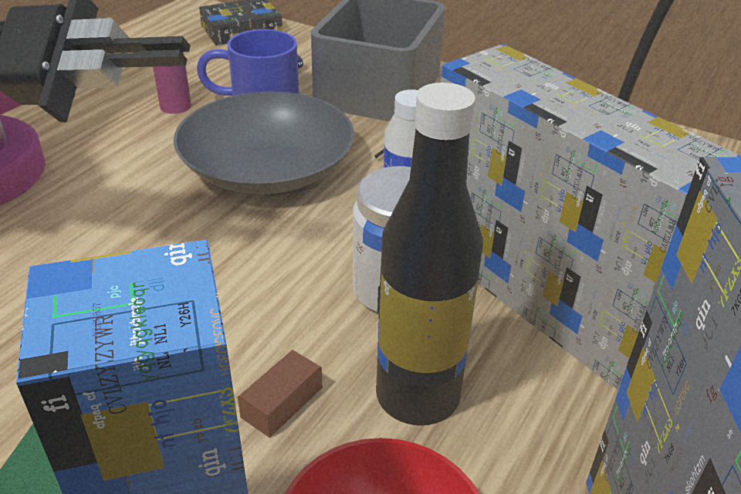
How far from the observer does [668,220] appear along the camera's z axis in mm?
441

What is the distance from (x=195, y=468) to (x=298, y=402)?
0.194 m

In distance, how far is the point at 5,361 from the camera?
1.773 feet

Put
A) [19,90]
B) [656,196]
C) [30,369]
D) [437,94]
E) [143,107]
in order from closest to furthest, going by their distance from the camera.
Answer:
1. [30,369]
2. [437,94]
3. [656,196]
4. [19,90]
5. [143,107]

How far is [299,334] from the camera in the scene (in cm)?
56.8

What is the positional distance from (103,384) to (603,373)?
14.86 inches

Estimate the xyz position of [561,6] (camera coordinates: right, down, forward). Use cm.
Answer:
(74.8, -94.1, 291.2)

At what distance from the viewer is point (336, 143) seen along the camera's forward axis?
746mm

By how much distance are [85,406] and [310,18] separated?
104.38 inches

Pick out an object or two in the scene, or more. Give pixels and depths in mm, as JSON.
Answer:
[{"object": "bowl", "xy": [264, 141], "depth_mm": 778}, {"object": "bin", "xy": [371, 65], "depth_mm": 791}]

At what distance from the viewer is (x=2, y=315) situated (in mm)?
577

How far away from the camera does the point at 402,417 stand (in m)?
0.503

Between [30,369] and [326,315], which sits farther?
[326,315]

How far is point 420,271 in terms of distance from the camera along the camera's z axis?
41.9 cm

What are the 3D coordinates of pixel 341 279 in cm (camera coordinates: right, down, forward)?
(-2.4, 2.7, 61.8)

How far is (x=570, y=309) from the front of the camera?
53.8 centimetres

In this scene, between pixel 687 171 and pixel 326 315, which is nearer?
pixel 687 171

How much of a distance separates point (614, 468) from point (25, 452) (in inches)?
13.44
